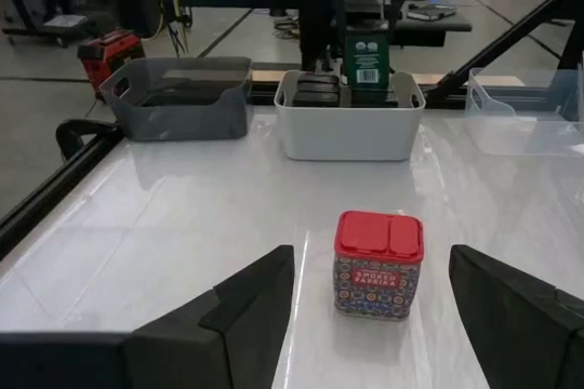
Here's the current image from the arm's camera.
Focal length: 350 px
Compute the displacement from the fingertips to the red spice tin at pixel x=379, y=265 in the end-effector frame. Answer in centimetres. Roughly is fine. Answer in JSON. Use signs: + is right and up and forward. -> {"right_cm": 2, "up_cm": -8, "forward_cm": 12}
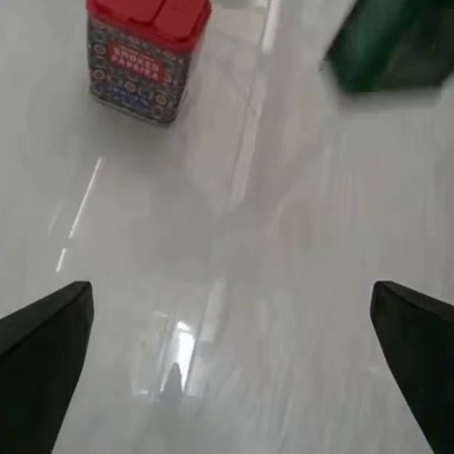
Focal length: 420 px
Compute the displacement from the fingertips to the dark green spice tin at pixel x=411, y=40 in the end-effector frame. Answer in centimetres. Roughly is fine. Answer in JSON. Use signs: + is right and up and forward. -> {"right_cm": 6, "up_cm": 7, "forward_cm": 6}
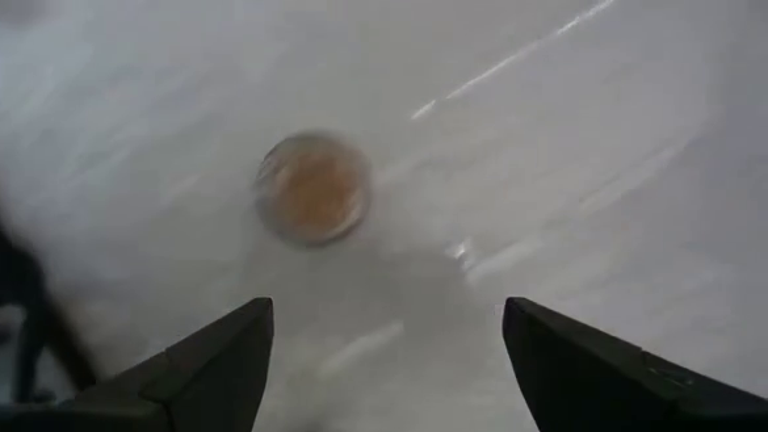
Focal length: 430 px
Compute the displacement from the fingertips to the round jar at pixel x=315, y=191 in the end-effector frame. Answer in centimetres. Roughly is fine. Answer in JSON. Positive means right and up and forward. -> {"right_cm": -3, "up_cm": 1, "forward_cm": 8}
